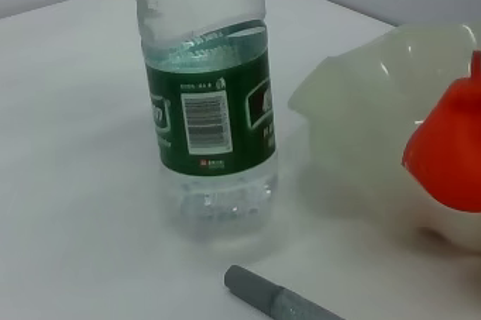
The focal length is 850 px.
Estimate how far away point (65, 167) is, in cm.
55.6
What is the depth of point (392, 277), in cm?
41.2
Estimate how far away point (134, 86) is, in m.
0.657
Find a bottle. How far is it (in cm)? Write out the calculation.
Location: (201, 0)
Endpoints: (141, 40), (265, 29)
Apparent span = sqrt((265 - 141)^2 + (40 - 29)^2) = 124 px
Physical span: about 6.3 cm
Depth = focal length * physical span / apparent span = 850 * 6.3 / 124 = 43.2 cm
